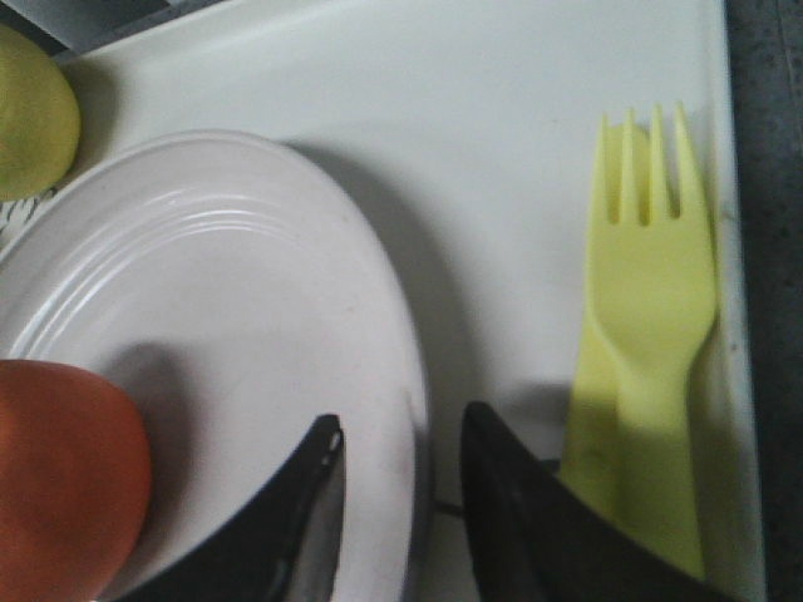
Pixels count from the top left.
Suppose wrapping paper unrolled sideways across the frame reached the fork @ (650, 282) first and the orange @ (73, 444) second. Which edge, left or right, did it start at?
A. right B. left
A.
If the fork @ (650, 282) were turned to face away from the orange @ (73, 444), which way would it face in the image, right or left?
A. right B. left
A.
